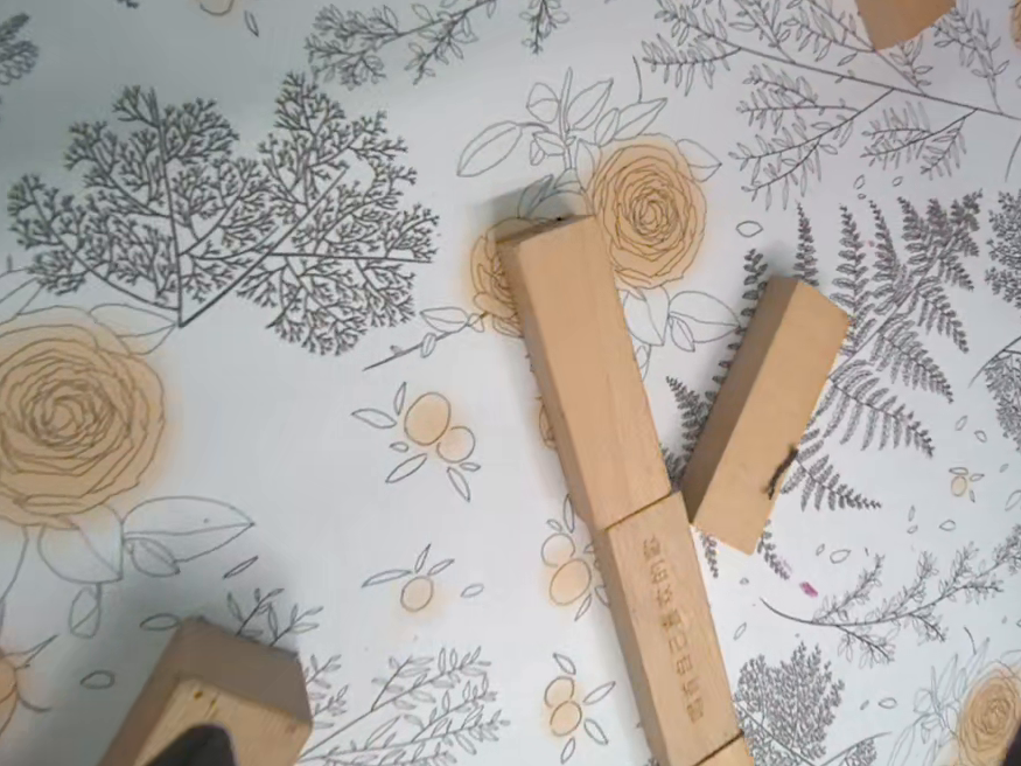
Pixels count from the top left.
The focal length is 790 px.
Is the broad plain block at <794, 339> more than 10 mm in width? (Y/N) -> Y
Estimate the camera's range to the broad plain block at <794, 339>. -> 234 mm
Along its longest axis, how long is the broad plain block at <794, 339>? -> 74 mm
